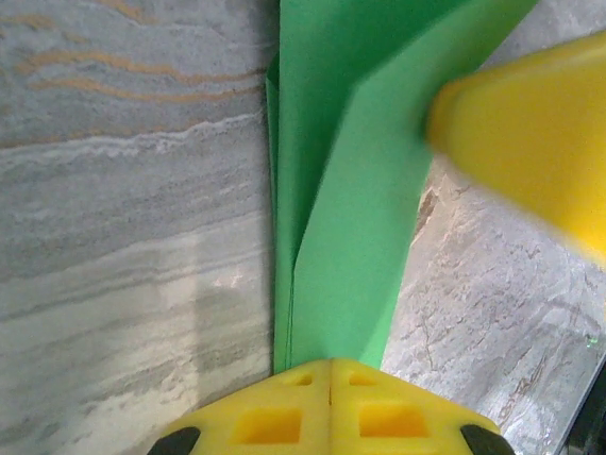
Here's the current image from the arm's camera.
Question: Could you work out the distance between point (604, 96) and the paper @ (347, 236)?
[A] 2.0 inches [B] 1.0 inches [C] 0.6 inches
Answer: A

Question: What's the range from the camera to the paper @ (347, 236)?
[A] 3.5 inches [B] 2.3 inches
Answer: A

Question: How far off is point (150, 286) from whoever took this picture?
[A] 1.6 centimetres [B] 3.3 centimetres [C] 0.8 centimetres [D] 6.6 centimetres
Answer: D

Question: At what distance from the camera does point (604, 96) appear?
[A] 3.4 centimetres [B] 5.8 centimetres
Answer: B

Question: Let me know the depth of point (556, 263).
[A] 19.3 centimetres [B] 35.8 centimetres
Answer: A

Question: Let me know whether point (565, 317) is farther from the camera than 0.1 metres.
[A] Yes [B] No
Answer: A

